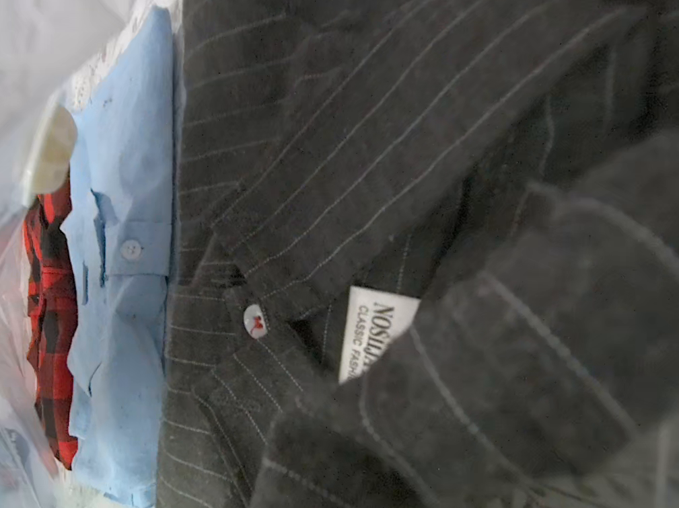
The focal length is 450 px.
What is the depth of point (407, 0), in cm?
11.9
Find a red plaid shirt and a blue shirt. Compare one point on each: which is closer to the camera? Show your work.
Red plaid shirt: pixel (50, 295), depth ≈ 43.5 cm
Blue shirt: pixel (122, 158), depth ≈ 28.8 cm
Compare the depths: 28.8 < 43.5
Answer: blue shirt
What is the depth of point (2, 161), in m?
0.76
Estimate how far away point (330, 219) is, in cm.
13.5
